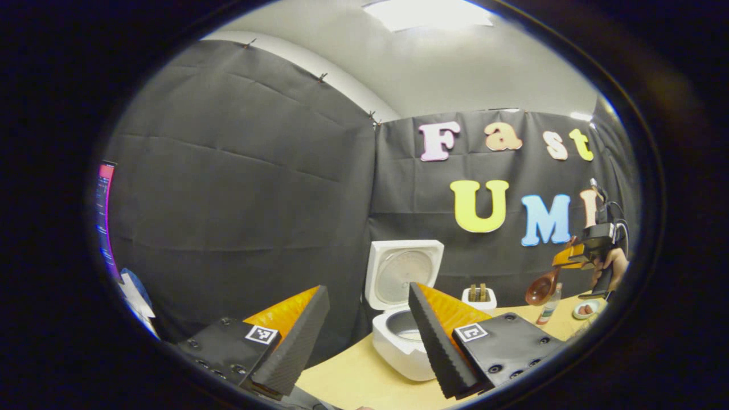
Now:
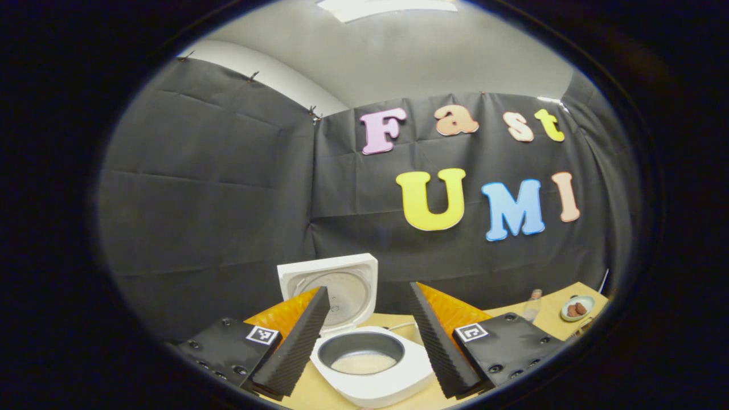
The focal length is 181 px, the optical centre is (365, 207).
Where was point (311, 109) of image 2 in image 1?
[371, 113]
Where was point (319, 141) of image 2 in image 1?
[380, 144]
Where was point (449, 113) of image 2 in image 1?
[497, 129]
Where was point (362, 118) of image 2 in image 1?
[420, 128]
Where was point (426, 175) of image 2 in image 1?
[476, 184]
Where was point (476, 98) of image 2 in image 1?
[521, 117]
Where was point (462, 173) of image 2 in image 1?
[506, 185]
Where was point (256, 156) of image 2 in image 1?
[327, 152]
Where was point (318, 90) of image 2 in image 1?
[373, 97]
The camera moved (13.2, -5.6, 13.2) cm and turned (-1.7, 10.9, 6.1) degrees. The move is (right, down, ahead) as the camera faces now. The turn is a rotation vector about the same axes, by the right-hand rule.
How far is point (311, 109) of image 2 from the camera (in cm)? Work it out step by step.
Match in image 1: (371, 113)
Lens distortion: too large to triangulate
Depth ≈ 127.1 cm
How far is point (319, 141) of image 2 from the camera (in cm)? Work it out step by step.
Match in image 1: (380, 144)
Lens distortion: too large to triangulate
Depth ≈ 120.2 cm
